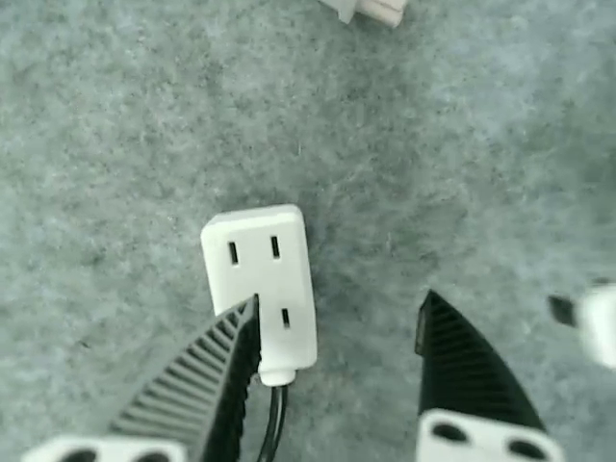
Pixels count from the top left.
The surface at <217, 119> lies at roughly 13.0 cm from the camera.
The surface at <25, 309> and the surface at <587, 389> sit about 18.4 cm from each other.
The depth of the surface at <545, 344> is 14.3 cm.
The actual distance between the surface at <555, 420> and the surface at <535, 117> is close to 10.0 cm.
